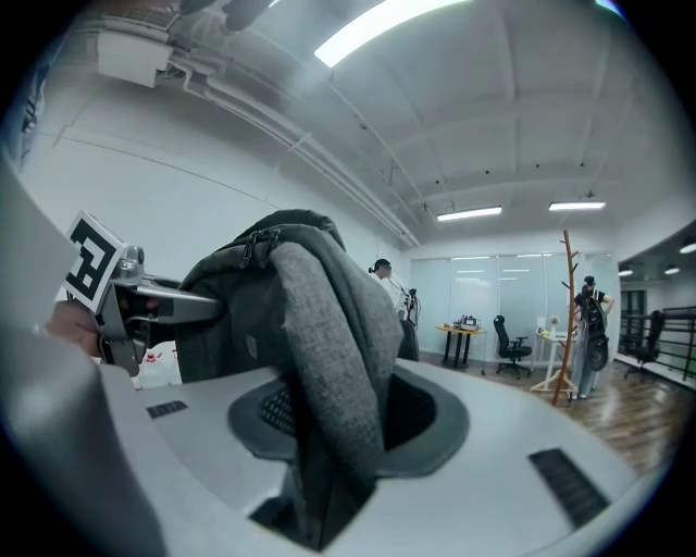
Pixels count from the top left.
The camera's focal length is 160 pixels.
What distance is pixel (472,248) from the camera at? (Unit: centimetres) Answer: 316.2 centimetres.
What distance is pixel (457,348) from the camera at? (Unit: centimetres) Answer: 261.4 centimetres.
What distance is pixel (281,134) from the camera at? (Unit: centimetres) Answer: 127.7 centimetres.
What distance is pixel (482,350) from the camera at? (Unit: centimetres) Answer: 269.0 centimetres.
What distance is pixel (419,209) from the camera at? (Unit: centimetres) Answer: 356.3 centimetres.
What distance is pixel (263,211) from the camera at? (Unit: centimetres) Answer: 160.6 centimetres.
